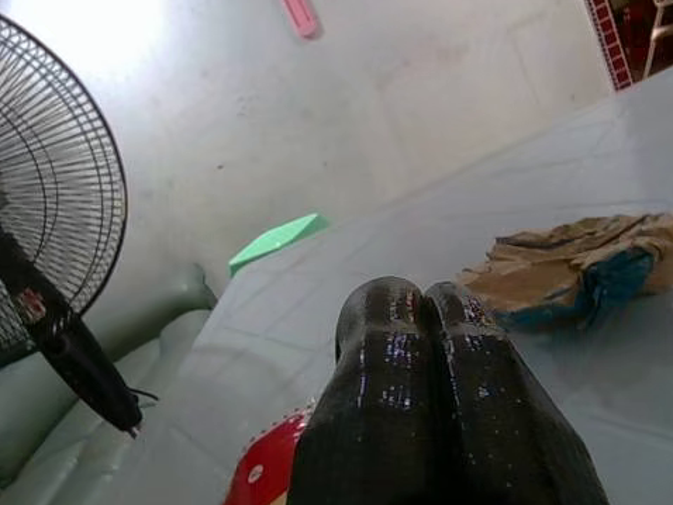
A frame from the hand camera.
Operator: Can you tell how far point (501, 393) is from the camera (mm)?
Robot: around 65 millimetres
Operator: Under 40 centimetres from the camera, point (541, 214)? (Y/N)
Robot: N
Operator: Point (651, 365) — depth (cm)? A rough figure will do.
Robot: around 25 centimetres
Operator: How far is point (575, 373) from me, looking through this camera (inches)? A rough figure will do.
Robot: around 11 inches
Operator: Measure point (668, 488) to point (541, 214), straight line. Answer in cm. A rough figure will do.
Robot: around 32 centimetres
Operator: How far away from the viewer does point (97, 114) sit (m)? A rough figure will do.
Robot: around 0.65 metres
